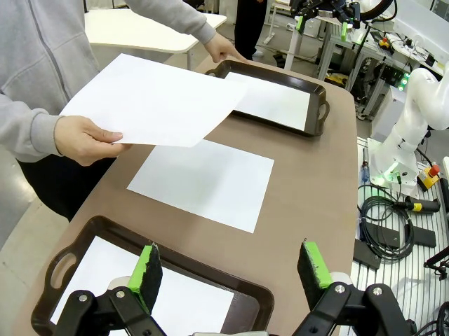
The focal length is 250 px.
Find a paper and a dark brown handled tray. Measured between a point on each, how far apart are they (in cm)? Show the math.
Paper: pixel (215, 181), depth ≈ 57.7 cm
Dark brown handled tray: pixel (251, 307), depth ≈ 40.7 cm
Gap across the image ≈ 23.1 cm
Depth gap = 57.7 − 40.7 = 17.0 cm
Distance = √(gap across the image² + depth gap²) = √(23.1² + 17.0²) = 28.7 cm
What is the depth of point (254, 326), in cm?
38.2
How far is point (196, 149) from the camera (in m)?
0.633
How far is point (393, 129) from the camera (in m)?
0.727
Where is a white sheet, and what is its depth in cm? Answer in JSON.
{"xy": [191, 306], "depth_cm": 40.1}
